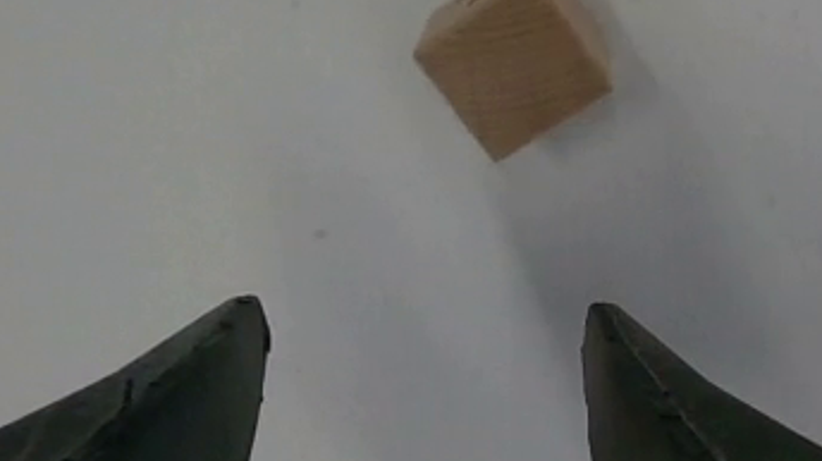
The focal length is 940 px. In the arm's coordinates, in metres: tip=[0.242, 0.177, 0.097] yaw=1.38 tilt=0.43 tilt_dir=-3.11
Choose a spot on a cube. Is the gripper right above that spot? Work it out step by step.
Cube: pixel (512, 46)
Going straight down, the gripper lands at: (472, 126)
Gap right in the image ≈ 0.011 m
Gap up in the image ≈ 0.029 m
Image right, in the arm's axes = (cos(yaw), sin(yaw)) = (cos(1.38), sin(1.38)) = (0.190, 0.982)
Image up, in the arm's axes = (-sin(yaw), cos(yaw)) = (-0.982, 0.190)
Move = gap right × image right + gap up × image up = 0.011 × (0.190, 0.982) + 0.029 × (-0.982, 0.190) = (-0.026, 0.016) m
New position = tip + move = (0.242, 0.177) + (-0.026, 0.016) = (0.216, 0.193) m
Distance to move = √((-0.026)² + 0.016²) = 0.031 m
Lined up (within 0.02 m)? 0.031 ≥ 0.02, so no
